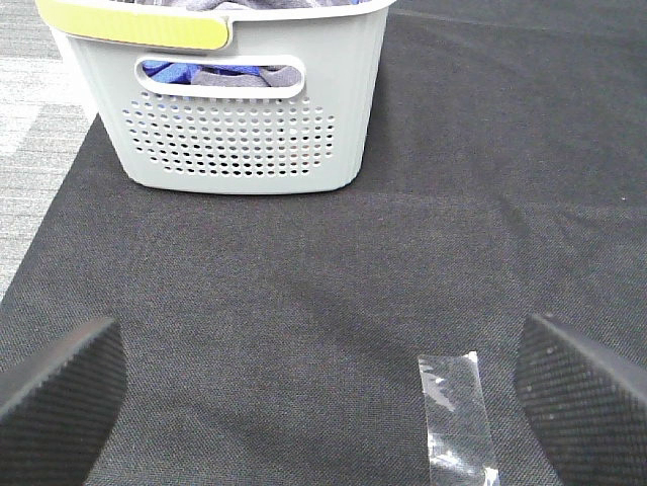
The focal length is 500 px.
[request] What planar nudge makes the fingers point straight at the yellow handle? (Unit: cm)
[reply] left by 12.9cm, up by 7.8cm
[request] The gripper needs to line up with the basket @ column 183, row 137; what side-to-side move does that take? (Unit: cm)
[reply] left by 10.8cm
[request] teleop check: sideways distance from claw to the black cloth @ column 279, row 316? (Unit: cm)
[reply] left by 3.0cm
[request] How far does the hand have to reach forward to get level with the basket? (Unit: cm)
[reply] 30.6cm
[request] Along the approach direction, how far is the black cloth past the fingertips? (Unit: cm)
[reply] 24.1cm
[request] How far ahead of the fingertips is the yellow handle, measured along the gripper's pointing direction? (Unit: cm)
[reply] 24.2cm
